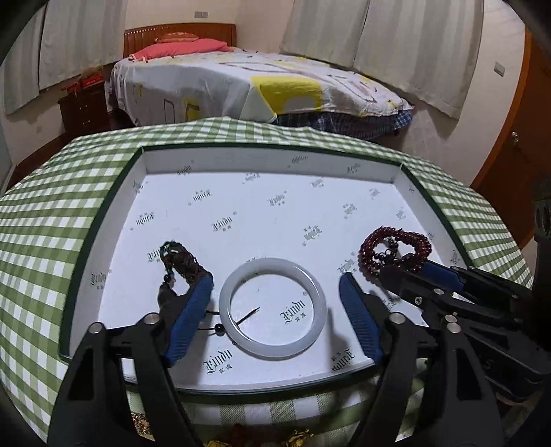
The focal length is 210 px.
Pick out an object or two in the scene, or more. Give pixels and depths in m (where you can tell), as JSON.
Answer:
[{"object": "tray", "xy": [103, 275], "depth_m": 0.116}, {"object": "white bangle", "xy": [272, 308]}]

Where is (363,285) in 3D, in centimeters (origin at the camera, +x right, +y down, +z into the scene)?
(7.0, 5.0, 15.3)

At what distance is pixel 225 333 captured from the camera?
0.378ft

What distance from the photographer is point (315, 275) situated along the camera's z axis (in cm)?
15.5

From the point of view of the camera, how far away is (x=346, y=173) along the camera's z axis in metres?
0.25

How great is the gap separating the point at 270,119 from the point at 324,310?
37.6 cm

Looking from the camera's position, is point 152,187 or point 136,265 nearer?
point 136,265

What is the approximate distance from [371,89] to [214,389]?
1313 millimetres

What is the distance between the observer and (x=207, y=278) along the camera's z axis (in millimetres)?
110

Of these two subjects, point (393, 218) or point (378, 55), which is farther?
point (378, 55)

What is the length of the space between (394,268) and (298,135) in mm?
319

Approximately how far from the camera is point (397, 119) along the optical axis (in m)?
1.07

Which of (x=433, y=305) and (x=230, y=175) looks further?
(x=230, y=175)

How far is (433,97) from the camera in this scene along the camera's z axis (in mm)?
979

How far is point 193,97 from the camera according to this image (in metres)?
0.47

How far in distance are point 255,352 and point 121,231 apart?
0.15 metres

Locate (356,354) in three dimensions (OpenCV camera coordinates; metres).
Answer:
(0.054, 0.089, 0.115)

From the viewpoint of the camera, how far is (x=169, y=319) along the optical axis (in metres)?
0.07
